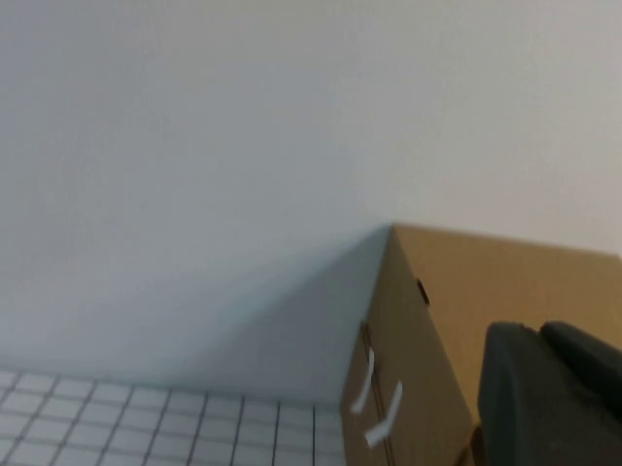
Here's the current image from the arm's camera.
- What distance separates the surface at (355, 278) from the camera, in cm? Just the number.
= 70.1
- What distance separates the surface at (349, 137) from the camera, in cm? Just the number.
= 61.7
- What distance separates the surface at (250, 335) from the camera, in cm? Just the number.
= 74.1
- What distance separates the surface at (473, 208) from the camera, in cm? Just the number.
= 65.8
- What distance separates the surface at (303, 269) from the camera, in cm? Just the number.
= 69.4
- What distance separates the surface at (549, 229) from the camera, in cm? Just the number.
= 67.2
